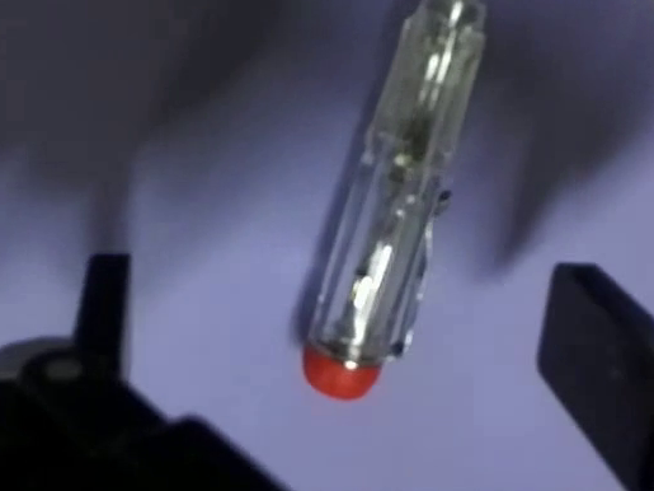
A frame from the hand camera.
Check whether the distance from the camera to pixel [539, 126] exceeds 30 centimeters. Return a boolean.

False

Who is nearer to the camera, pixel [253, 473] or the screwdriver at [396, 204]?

Pixel [253, 473]

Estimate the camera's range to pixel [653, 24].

17.9 centimeters

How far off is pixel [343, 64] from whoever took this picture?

16.7 centimeters

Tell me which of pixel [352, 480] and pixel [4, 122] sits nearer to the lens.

Pixel [4, 122]

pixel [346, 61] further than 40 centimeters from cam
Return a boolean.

False

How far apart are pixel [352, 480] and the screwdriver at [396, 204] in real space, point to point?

6.8 centimeters

